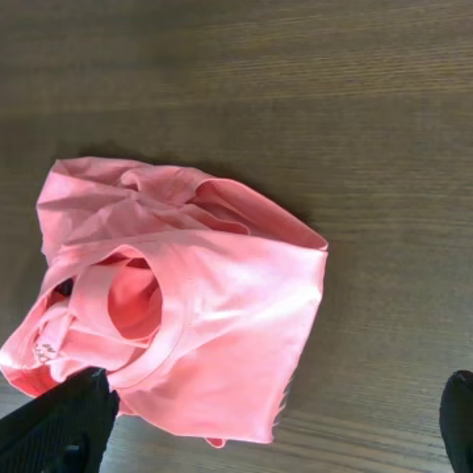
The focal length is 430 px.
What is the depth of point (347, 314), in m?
0.312
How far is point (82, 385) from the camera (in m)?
0.082
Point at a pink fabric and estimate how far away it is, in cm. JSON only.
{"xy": [191, 262], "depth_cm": 25.1}
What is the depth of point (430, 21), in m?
0.290
